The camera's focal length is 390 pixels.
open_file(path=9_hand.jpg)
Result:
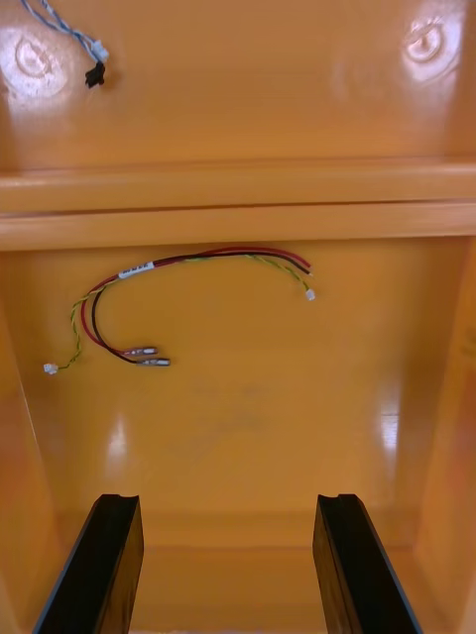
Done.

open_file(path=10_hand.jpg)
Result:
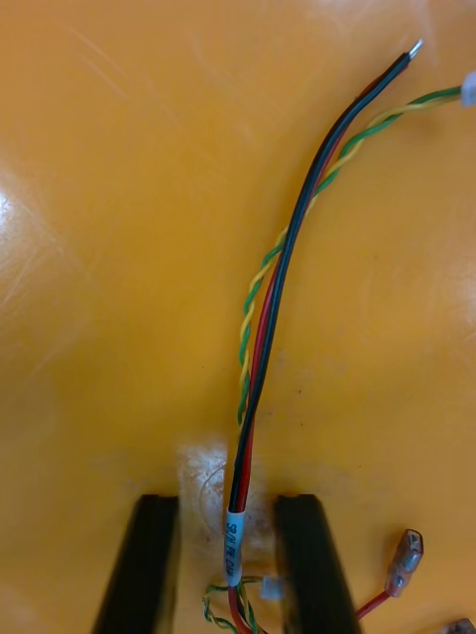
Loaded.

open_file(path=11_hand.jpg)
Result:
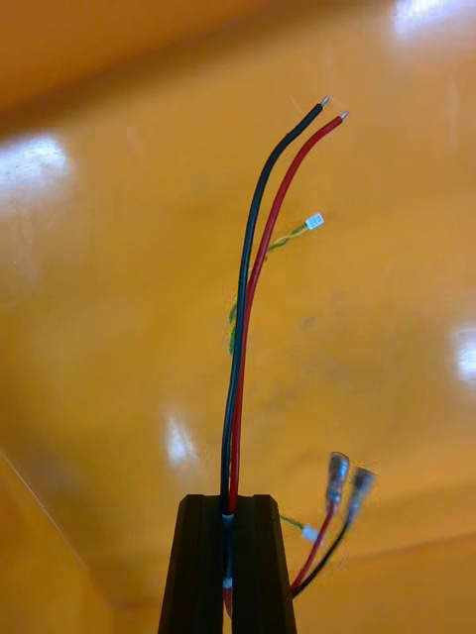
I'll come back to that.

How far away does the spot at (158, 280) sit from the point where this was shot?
15.9 centimeters.

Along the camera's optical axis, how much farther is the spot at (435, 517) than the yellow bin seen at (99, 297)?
5.0 centimeters.

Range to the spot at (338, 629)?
19.9 centimeters.

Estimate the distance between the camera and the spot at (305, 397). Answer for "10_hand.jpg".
9.2 centimeters.

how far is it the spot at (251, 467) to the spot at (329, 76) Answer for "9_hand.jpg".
26.6 centimeters.

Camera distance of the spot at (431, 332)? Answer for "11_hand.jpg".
16.9 centimeters.

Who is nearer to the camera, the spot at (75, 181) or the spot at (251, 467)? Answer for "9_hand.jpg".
The spot at (75, 181).

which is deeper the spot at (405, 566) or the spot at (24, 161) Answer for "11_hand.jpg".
The spot at (405, 566).

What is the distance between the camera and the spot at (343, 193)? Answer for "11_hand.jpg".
14.6 centimeters.

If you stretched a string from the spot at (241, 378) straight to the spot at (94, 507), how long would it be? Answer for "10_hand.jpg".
5.3 centimeters.

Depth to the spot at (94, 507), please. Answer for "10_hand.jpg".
9.9 centimeters.

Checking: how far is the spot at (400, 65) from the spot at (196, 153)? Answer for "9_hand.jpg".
11.9 centimeters.

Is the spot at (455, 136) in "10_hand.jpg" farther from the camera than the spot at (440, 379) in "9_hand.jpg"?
No.

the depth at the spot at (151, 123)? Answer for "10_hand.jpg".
7.0 centimeters.

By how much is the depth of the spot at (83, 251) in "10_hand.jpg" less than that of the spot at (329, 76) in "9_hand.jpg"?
13.4 centimeters.

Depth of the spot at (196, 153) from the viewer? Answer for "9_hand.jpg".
22.5 centimeters.

